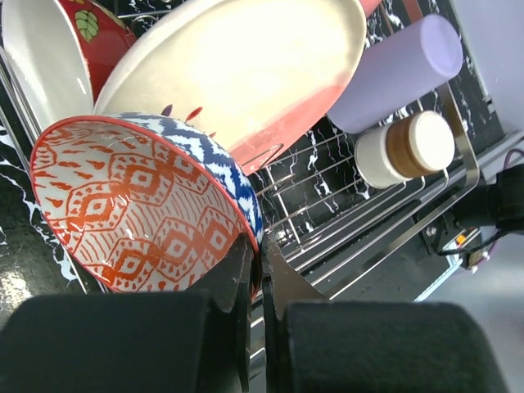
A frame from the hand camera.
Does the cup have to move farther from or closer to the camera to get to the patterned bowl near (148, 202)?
closer
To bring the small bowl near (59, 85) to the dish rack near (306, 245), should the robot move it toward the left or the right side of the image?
right
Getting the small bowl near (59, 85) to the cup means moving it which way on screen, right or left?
right
